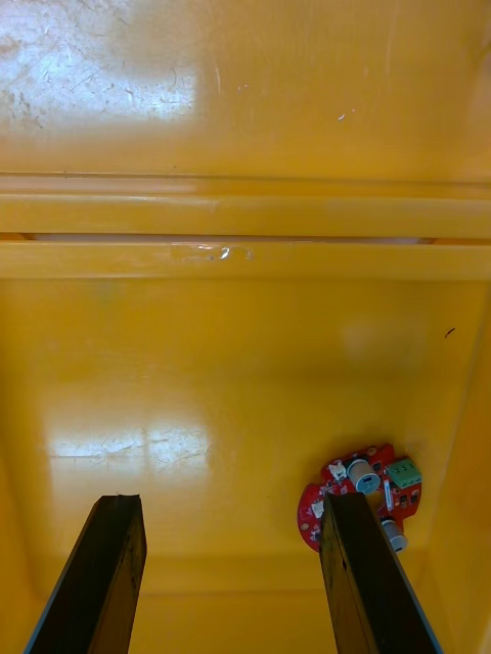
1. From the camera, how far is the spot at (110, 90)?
approx. 19.0 centimeters
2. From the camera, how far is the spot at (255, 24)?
approx. 18.3 centimeters
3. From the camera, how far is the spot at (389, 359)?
approx. 24.5 centimeters
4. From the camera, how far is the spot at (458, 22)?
approx. 18.5 centimeters
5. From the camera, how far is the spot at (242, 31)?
approx. 18.4 centimeters
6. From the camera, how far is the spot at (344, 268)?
approx. 15.9 centimeters
